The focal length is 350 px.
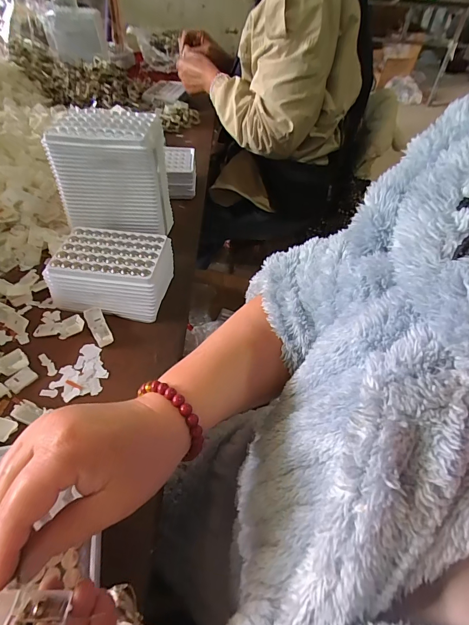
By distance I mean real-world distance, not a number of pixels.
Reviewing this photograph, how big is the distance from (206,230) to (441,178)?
3.279 ft

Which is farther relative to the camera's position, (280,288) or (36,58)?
(36,58)

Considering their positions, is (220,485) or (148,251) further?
(148,251)

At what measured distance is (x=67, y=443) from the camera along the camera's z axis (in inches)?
7.11

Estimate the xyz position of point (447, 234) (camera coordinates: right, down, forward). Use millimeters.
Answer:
(98, -36, 163)

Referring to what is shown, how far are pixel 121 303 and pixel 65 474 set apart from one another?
0.884 ft

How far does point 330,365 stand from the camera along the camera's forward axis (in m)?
0.245

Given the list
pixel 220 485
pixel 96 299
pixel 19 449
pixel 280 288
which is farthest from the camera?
pixel 96 299

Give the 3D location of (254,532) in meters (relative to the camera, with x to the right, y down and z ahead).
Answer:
(0.014, 0.155, 0.249)

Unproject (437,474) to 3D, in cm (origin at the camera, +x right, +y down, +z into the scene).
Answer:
(7.6, 6.0, 13.1)

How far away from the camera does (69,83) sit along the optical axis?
94.3 centimetres

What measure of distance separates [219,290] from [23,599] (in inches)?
39.38

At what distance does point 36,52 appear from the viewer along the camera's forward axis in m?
1.015

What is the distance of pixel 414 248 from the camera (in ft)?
0.547

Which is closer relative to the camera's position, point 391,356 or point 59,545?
point 391,356

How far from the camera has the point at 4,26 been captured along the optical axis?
0.975 metres

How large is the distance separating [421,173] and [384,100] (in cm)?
106.3

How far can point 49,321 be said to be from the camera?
43.4cm

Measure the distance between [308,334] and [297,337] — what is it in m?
0.011

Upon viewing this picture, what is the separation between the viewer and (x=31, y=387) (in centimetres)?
37.3

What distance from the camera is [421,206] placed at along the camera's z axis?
0.176 m

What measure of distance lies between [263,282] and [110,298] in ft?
0.644

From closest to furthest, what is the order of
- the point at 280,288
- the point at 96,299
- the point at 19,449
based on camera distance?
1. the point at 19,449
2. the point at 280,288
3. the point at 96,299
